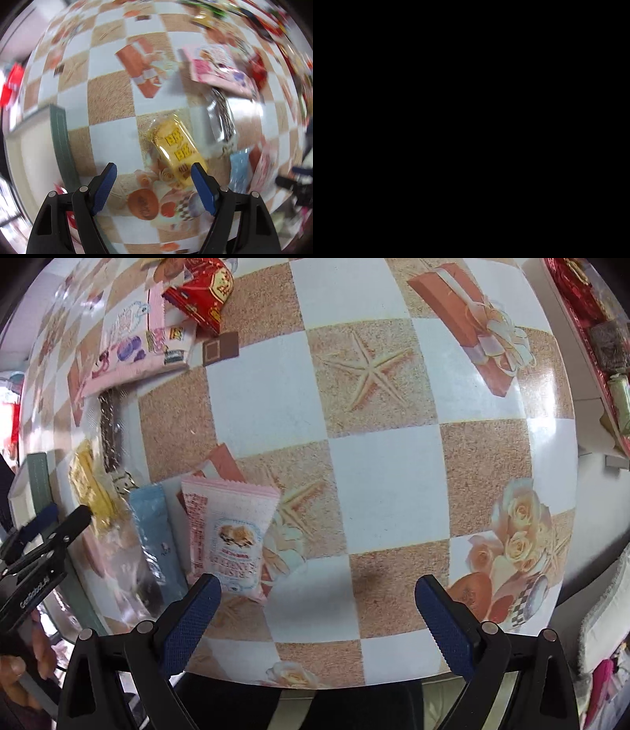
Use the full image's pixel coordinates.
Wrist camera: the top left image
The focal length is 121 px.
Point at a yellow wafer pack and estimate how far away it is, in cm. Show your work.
Position in the image: (176, 148)
Edge pixels: (164, 160), (193, 141)
Apparent span = √((193 − 164)² + (160 − 141)²) = 35 px
Real span ≈ 3.4 cm
Depth = focal length × real span / apparent span = 121 × 3.4 / 35 = 11.8 cm
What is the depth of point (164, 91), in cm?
12.8
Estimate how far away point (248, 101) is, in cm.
12.5
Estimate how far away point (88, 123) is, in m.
0.129
